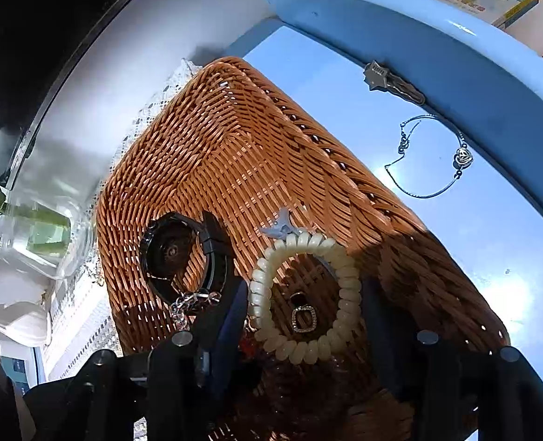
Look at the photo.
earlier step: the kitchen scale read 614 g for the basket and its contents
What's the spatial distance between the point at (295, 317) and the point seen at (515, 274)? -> 0.130 metres
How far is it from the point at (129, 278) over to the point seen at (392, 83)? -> 0.255 metres
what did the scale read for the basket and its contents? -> 614 g
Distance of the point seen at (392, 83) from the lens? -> 0.183 metres
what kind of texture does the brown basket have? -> it has a woven, wicker-like texture.
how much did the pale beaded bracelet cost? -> can't tell from the photo
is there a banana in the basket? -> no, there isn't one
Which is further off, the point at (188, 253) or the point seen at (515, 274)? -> the point at (188, 253)
